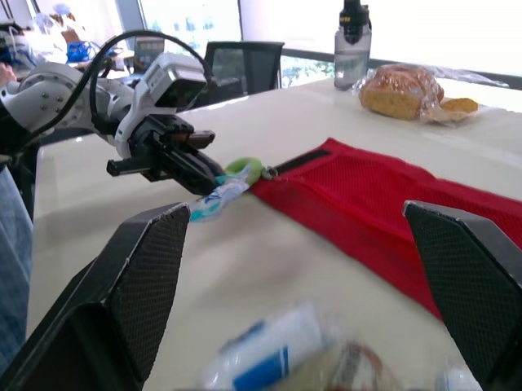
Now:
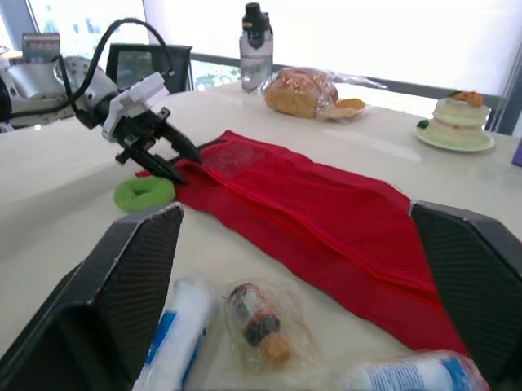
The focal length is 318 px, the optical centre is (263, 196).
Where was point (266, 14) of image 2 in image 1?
[365, 6]
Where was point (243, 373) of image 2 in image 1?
out of view
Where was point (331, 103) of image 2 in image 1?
[437, 104]
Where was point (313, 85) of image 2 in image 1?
[417, 84]
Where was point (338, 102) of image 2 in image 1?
[443, 102]
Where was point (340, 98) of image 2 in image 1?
[446, 98]
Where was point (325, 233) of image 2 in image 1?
hidden
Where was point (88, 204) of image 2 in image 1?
[183, 200]
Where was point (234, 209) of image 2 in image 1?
[325, 219]
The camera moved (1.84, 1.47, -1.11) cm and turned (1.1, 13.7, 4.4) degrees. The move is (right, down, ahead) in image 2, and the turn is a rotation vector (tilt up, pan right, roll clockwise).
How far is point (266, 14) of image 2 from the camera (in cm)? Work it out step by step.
Match in image 1: (365, 6)
Lens distortion: small
Corrected for the turn = (365, 6) rotated by (-1.1, -13.7, -4.4) degrees = (271, 18)
Shift in x = 271 - 266 = 5 px, too small to triangulate
Estimated depth ≈ 72.4 cm
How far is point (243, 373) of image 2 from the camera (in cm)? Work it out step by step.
Match in image 1: out of view, so can't triangulate
Estimated depth ≈ 20.6 cm
